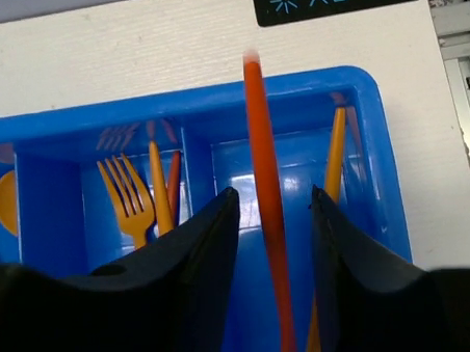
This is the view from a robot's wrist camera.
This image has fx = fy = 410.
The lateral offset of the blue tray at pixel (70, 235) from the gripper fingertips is twelve centimetres left.
